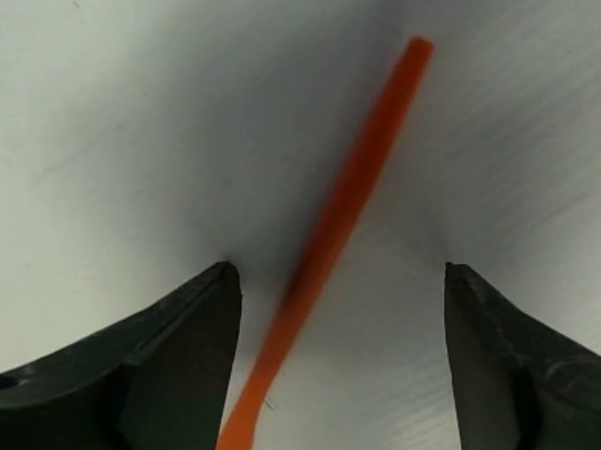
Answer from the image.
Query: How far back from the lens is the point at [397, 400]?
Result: around 0.180 m
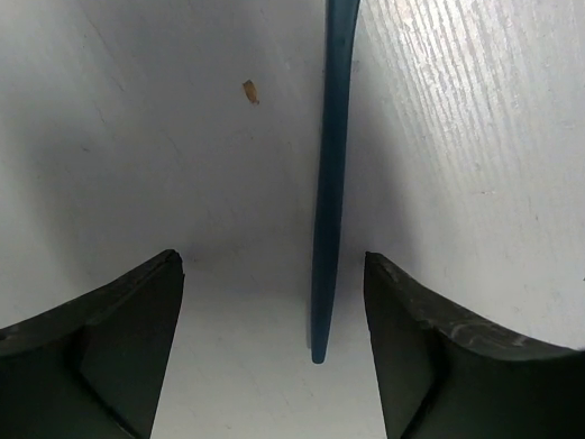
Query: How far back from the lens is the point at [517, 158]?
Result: around 0.131 m
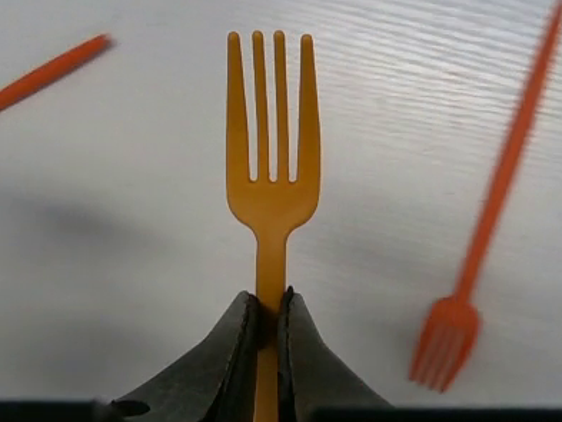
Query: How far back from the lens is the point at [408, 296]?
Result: around 0.257 m
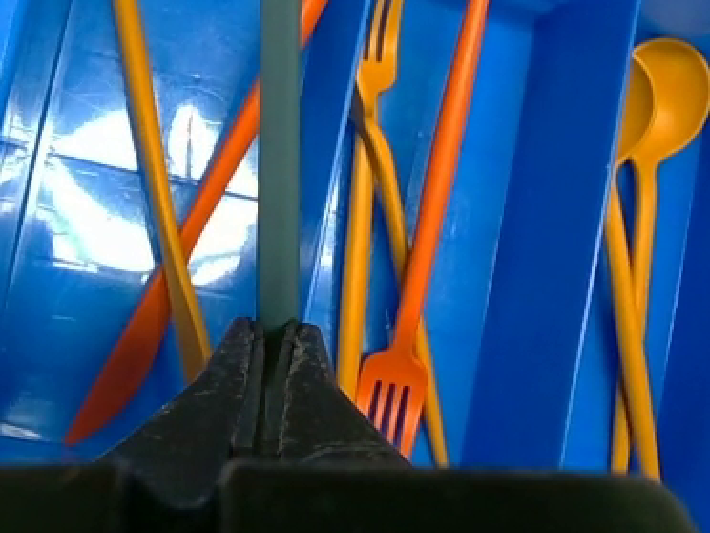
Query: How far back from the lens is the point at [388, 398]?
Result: around 0.255 m
